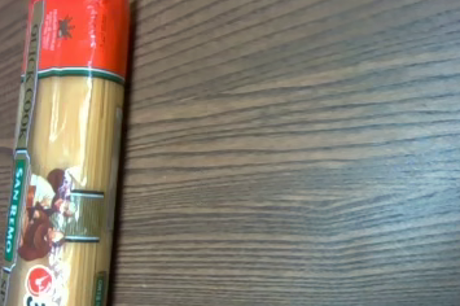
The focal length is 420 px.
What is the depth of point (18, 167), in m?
0.28
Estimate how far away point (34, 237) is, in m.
0.26
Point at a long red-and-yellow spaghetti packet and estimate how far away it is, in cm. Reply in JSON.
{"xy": [70, 113], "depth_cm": 26.0}
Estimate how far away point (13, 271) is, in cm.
26.6
